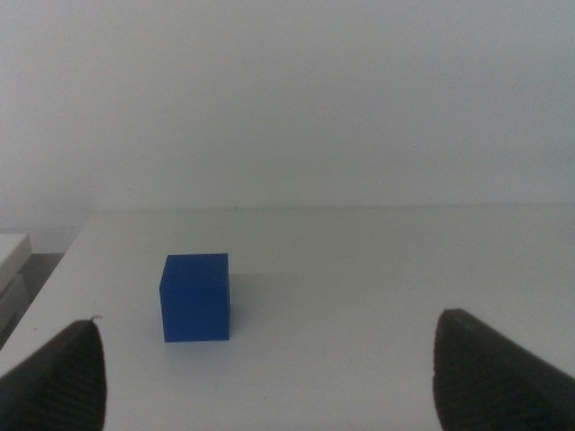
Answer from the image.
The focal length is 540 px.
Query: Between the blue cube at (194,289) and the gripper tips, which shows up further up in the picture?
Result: The blue cube at (194,289).
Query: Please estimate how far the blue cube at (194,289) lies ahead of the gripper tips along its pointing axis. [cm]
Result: 25.6 cm.
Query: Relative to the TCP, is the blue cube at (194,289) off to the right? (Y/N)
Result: N.
